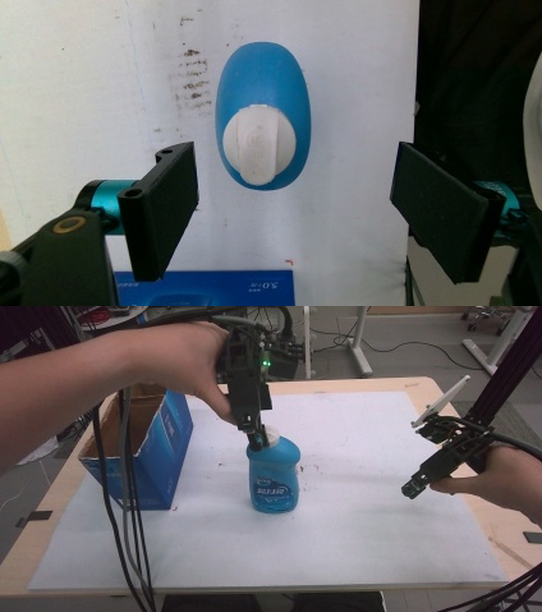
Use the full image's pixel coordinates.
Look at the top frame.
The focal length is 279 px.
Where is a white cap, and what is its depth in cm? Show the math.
Location: (258, 146)
Opposite edges: (234, 114), (283, 168)
Span in pixels = sqrt((283 - 234)**2 + (168 - 114)**2) = 73 px
Actual span ~ 3.2 cm
Distance from the camera = focal length * actual span / span in pixels = 279 * 3.2 / 73 = 12.2 cm
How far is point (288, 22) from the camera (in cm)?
28.7
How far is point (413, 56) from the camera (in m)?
0.291
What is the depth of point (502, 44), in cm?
29.2
